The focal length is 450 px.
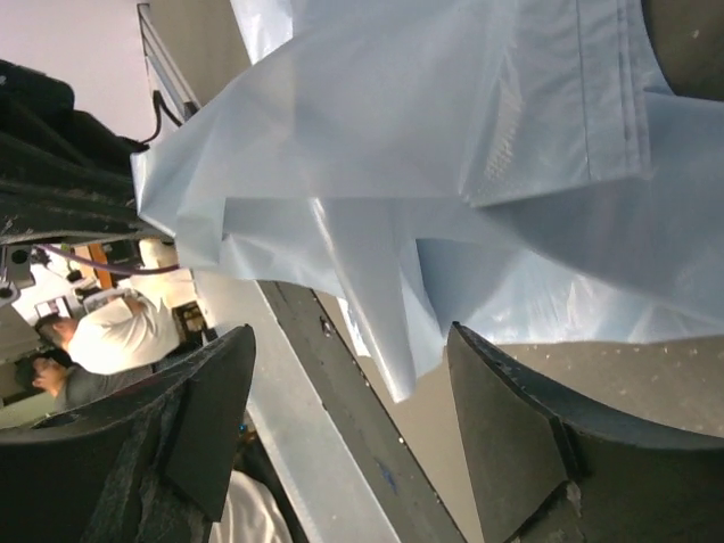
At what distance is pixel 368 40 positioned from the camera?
121 mm

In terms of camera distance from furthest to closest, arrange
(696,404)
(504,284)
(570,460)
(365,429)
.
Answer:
(365,429) > (504,284) > (696,404) > (570,460)

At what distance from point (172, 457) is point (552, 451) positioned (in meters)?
0.07

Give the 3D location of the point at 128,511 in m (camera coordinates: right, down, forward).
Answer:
(-0.035, 0.036, 0.066)

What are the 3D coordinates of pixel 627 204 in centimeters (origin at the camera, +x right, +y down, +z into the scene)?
(9.1, -2.3, 15.2)

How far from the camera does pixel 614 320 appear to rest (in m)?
0.17

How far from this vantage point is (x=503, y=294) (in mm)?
215

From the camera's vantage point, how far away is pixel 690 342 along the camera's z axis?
14.8 centimetres

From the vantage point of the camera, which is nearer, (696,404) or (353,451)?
(696,404)

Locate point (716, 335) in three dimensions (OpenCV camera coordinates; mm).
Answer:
(113, 20, 141)

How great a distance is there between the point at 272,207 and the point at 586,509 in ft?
0.36

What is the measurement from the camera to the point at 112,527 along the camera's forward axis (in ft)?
0.21

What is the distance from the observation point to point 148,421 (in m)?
0.07

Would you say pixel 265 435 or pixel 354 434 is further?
pixel 265 435

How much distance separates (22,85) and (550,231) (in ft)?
0.65

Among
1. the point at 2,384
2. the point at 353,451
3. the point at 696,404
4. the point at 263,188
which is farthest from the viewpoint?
the point at 2,384

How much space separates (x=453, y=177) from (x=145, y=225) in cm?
9.1

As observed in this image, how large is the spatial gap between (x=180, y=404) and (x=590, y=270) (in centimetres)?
15.2

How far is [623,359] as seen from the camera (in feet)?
0.56

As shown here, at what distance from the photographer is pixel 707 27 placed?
120 millimetres

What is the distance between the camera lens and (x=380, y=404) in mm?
372

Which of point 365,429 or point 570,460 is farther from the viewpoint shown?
point 365,429

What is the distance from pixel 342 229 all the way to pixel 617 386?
0.13m
